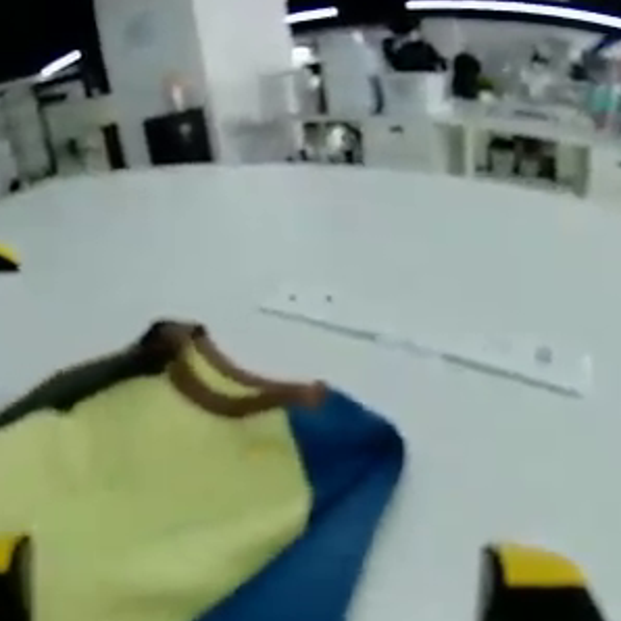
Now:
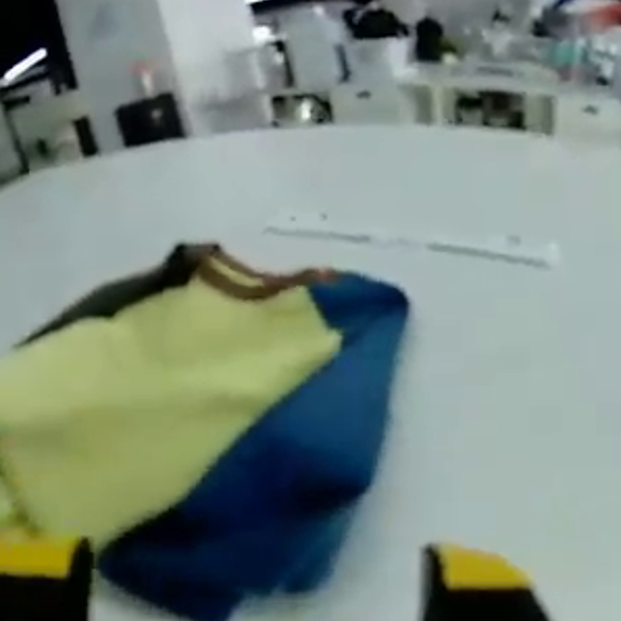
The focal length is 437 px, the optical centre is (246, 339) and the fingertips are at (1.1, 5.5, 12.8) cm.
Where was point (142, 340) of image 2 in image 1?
[95, 454]
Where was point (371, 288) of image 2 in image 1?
[362, 426]
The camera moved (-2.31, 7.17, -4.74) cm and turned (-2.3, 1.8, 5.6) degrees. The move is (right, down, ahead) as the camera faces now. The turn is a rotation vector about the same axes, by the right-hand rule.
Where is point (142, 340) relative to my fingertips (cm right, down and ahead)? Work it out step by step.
Match in image 1: (95, 454)
Lens distortion: large, but it has little effect on this depth
With the camera's turn undone = (95, 454) rotated by (2.3, -1.8, -5.6) degrees = (92, 451)
Parallax in y = 451 − 340 = 111 px
Pixels from centre = 451 − 339 = 112 px
Depth = (focal length × move down − pixels from centre × move ahead) ÷ parallax = (437 × 7.17 − 112 × (-4.74)) ÷ 111 = (3133.29 − (-530.88)) ÷ 111 = 3664.17 ÷ 111 = 33.0 cm
Right of the camera = (x − centre x) × depth ÷ focal length = (142 − 246) × 33.0 ÷ 437 = -7.9 cm
Down from the camera = (y − centre y) × depth ÷ focal length = (340 − 339) × 33.0 ÷ 437 = 0.1 cm
From the fingertips = (right, down, depth) − fingertips = (-7.9, 0.1, 33.0) − (1.1, 5.5, 12.8) = (-9.0, -5.4, 20.2) cm
Would the fingertips close on that exact spot? no
